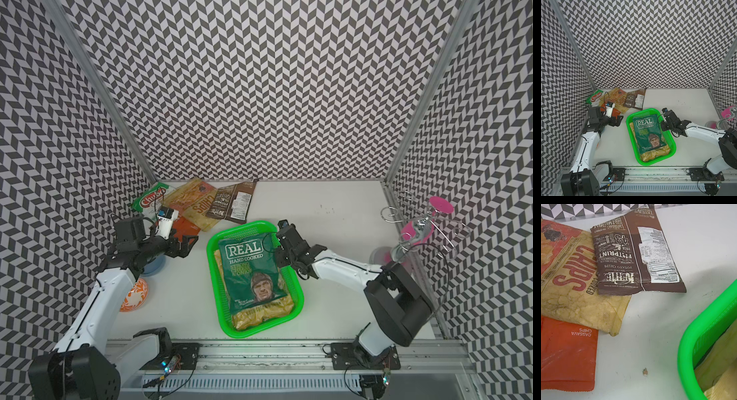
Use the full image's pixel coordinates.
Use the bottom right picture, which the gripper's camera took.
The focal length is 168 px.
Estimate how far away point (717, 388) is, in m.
0.211
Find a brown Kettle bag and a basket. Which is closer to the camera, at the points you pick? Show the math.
Brown Kettle bag: at (637, 257), depth ~ 33.1 cm
Basket: at (702, 325), depth ~ 21.5 cm
Depths: 21.5 < 33.1
Closer to the camera: basket
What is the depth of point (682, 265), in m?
0.382
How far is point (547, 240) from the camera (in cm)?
32.7
